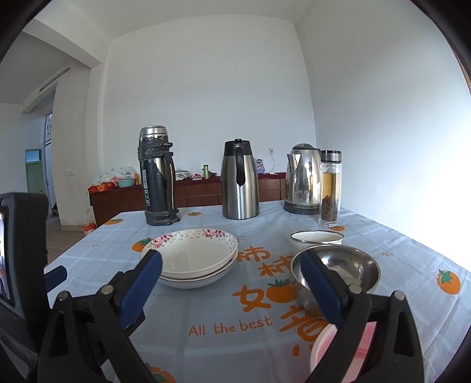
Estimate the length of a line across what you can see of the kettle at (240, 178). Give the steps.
Physical size ≈ 12.4 cm
Edges: (220, 179), (257, 178)
Size in the image = √((257 - 220)² + (179 - 178)²) = 37 px
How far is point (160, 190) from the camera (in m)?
0.551
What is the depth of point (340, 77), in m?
1.587
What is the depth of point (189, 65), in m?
2.233
